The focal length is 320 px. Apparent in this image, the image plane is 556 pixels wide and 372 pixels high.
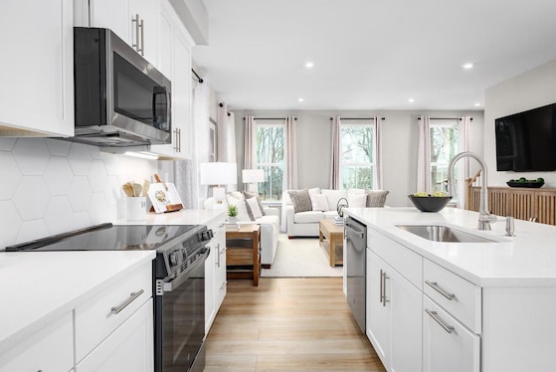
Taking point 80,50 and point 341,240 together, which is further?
point 341,240

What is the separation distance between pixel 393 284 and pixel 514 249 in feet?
1.96

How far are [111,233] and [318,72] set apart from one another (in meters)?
3.75

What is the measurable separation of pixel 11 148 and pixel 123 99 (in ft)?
1.50

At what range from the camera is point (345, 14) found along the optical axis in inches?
117

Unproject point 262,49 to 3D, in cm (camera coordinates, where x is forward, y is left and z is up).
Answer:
(382, 18, 162)

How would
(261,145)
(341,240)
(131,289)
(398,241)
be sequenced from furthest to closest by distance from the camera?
1. (261,145)
2. (341,240)
3. (398,241)
4. (131,289)

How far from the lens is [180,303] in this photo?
1.46 meters

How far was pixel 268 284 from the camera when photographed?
11.5 ft

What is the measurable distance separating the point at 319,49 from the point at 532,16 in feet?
6.90

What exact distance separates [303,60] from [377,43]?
3.14 ft

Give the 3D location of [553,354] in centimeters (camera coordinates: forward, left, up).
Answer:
(88, -77, -47)

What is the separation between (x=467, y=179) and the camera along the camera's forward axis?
6.26 m

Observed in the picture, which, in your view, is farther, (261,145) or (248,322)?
(261,145)

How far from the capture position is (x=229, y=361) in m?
2.05

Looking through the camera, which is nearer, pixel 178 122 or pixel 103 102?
pixel 103 102

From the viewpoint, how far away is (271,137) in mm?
7306

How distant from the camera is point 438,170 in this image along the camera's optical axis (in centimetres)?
742

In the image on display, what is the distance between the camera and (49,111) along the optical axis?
1.07 meters

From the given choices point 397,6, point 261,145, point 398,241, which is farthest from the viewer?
point 261,145

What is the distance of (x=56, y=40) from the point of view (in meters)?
1.10

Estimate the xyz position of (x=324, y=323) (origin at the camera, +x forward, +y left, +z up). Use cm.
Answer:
(254, -37, -108)

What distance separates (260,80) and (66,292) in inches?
182
